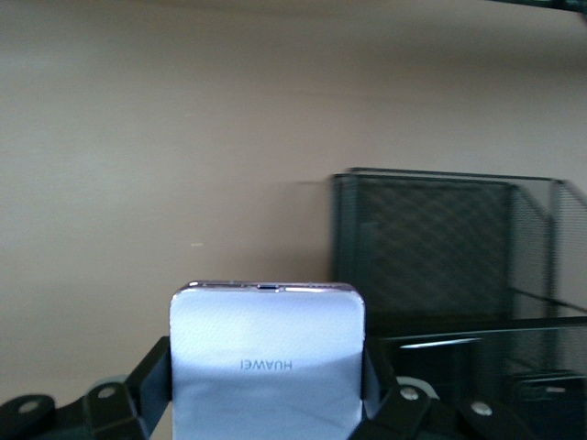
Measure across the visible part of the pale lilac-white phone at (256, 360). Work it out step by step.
Actual size ≈ 7.4 cm
Opposite edges: (171, 360), (360, 360)
Size in the image = 360 − 171 = 189 px
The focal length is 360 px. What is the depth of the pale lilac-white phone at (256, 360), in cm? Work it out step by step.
Depth = focal length × actual size / size in the image = 360 × 7.4 / 189 = 14.1 cm
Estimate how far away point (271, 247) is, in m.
0.401
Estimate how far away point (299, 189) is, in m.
0.405
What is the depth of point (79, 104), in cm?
36.5
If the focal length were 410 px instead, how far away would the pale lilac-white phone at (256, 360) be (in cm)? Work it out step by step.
Depth = focal length × actual size / size in the image = 410 × 7.4 / 189 = 16.1 cm
